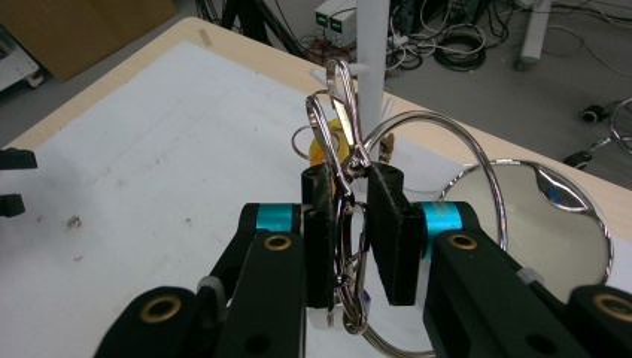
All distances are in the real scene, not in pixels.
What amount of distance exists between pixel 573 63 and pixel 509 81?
0.942 ft

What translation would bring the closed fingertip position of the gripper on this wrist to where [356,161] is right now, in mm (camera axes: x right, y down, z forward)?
(6, -13, 4)

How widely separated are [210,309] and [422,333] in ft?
0.973

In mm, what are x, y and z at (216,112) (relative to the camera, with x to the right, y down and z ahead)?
(-151, -100, 494)

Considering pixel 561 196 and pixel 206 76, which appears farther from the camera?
pixel 206 76

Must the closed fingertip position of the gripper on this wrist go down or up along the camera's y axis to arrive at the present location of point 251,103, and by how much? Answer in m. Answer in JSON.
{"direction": "up", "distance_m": 0.121}

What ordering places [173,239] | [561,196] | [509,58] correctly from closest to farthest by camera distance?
1. [561,196]
2. [173,239]
3. [509,58]

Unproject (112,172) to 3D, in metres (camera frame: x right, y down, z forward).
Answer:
(-0.287, -0.009, 0.455)

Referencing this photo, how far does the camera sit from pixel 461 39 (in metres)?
1.493

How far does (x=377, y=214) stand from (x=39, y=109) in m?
1.995

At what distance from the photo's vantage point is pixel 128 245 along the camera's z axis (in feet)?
1.279

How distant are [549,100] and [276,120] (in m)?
1.275

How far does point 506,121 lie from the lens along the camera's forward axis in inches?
48.69

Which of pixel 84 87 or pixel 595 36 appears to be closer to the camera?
pixel 595 36

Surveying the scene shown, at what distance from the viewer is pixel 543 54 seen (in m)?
1.400

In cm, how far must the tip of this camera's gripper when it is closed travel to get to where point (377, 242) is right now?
2.4

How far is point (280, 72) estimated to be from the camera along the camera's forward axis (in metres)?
0.540

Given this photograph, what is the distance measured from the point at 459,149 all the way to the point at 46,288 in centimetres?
53.3

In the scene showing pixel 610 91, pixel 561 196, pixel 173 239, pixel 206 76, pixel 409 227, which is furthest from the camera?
pixel 610 91

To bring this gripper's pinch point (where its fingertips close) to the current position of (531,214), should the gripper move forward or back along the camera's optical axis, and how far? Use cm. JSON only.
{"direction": "forward", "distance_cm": 17.4}

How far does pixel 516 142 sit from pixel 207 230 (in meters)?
1.186

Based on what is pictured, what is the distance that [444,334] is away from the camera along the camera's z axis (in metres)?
0.068

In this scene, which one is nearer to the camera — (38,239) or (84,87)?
(38,239)

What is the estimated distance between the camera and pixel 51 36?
148.3cm

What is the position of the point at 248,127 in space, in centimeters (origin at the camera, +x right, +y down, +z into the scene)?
(-9.7, -7.4, 46.9)

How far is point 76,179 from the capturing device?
1.493 feet

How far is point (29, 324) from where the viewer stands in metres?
0.352
